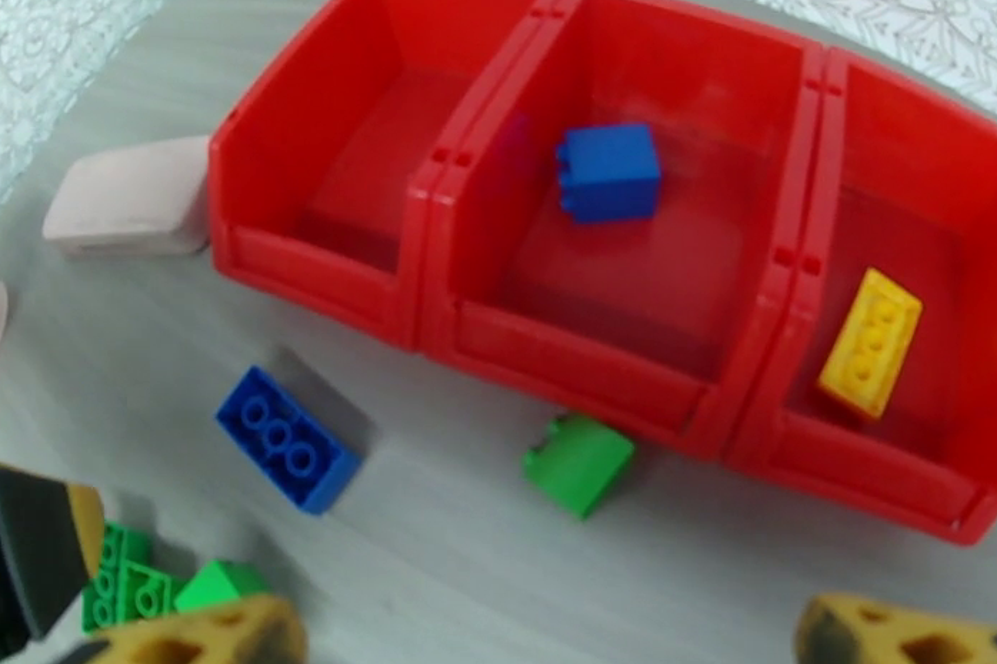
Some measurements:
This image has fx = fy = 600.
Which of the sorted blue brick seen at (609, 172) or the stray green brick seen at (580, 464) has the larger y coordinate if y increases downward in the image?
The stray green brick

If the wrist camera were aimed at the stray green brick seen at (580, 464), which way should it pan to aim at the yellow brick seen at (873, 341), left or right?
Right

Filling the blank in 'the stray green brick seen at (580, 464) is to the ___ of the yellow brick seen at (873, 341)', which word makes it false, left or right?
Right

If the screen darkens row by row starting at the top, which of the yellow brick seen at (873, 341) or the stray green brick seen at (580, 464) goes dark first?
The yellow brick

